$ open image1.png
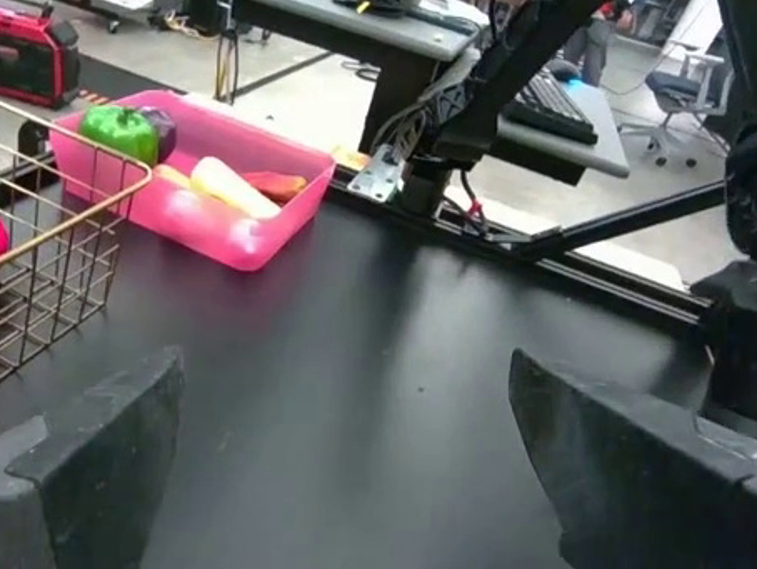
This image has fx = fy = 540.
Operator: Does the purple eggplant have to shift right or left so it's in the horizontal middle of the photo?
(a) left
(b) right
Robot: (b)
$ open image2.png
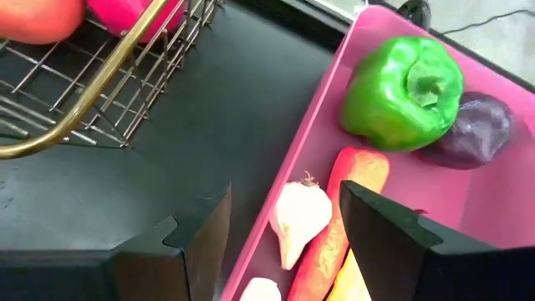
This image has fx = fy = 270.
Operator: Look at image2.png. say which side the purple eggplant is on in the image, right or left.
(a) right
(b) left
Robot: (a)
